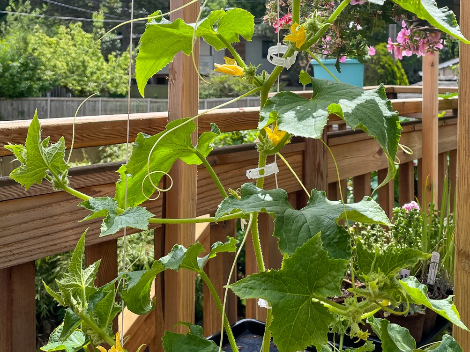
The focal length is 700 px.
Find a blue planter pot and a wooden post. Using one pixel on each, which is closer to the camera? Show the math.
Blue planter pot: at (346, 69), depth: about 318.1 cm
Wooden post: at (429, 128), depth: about 397.0 cm
Comparison: 318.1 < 397.0
Closer: blue planter pot
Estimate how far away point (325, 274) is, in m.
1.512
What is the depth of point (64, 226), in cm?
226.8
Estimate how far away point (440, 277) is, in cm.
277.8
